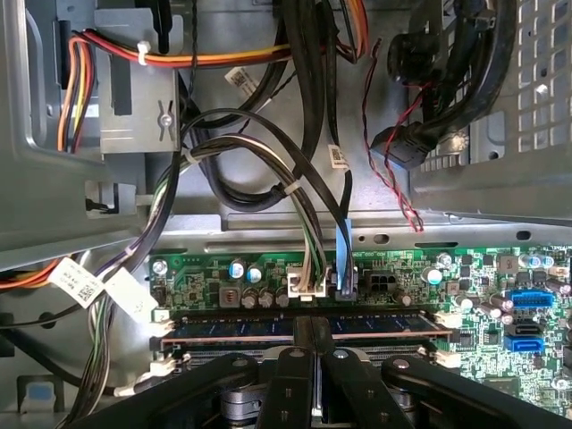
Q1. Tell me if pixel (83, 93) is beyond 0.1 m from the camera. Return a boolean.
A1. True

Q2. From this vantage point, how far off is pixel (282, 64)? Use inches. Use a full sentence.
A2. Measured from the camera, pixel (282, 64) is 6.5 in away.

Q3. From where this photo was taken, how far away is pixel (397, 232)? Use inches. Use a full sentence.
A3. Pixel (397, 232) sits 8.1 in from the camera.

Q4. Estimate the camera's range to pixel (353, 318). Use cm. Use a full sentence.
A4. Measured from the camera, pixel (353, 318) is 18.4 cm away.

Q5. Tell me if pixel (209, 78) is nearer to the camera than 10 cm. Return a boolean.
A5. False

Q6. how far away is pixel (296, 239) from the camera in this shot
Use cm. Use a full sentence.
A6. The estimated depth of pixel (296, 239) from the camera is 20.4 cm.

